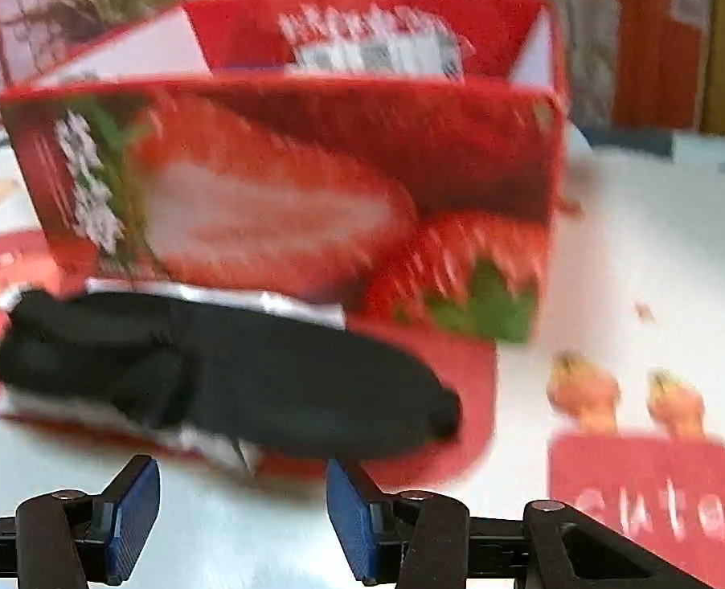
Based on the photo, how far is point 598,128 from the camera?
524 millimetres

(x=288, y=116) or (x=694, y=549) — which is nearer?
(x=694, y=549)

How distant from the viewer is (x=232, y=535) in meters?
0.214

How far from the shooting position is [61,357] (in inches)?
10.13

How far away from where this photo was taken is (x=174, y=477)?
0.771ft

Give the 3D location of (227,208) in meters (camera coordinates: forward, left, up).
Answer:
(0.292, 0.066, 0.043)

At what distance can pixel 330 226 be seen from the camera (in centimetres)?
28.0

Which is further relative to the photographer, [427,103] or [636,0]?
[636,0]

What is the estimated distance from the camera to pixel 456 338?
0.976 feet

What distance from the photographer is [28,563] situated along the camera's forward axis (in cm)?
6.3

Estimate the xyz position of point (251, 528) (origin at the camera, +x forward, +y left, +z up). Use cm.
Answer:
(21.7, 4.0, -9.0)

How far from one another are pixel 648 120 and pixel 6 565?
70.1cm

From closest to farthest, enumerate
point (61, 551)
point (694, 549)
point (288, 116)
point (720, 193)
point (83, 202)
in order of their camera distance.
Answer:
point (61, 551)
point (694, 549)
point (288, 116)
point (83, 202)
point (720, 193)

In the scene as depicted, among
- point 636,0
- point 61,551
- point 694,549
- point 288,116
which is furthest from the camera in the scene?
point 636,0

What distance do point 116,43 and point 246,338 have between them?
0.875ft

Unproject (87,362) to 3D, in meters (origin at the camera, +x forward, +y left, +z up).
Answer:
(0.254, 0.125, -0.031)

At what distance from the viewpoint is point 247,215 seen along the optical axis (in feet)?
0.954

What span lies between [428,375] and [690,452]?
0.127 metres

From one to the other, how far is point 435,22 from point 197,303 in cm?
27.8

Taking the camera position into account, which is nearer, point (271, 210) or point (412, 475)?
point (412, 475)

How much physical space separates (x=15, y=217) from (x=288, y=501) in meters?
0.358

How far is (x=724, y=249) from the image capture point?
1.149 ft

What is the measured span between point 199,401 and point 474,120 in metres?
0.158
